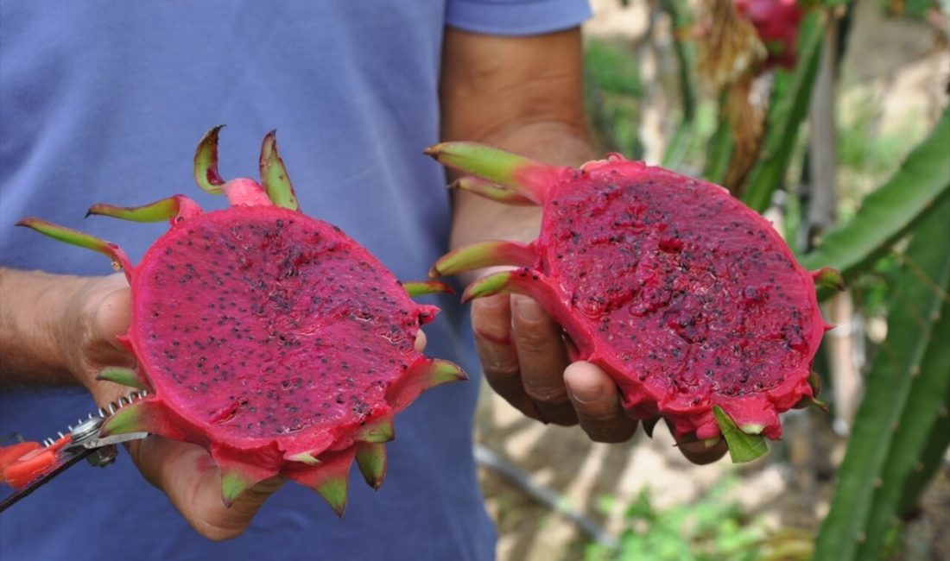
(1) i need the depth for the dragon fruit half @ column 267, row 336
Solution: roughly 46.8 centimetres
(2) i need the depth for the spot at column 765, row 259
Solution: roughly 50.8 centimetres
(3) i need the depth for the spot at column 332, row 108
Solution: roughly 54.7 centimetres
(4) i need the depth for the spot at column 290, row 97
Solution: roughly 53.8 centimetres
(5) i need the depth for the spot at column 98, row 166
Solution: roughly 50.6 centimetres
(6) How far apart are the dragon fruit half @ column 267, row 336 and the spot at column 765, row 259 in real space, point to point?
Solution: roughly 16.7 centimetres
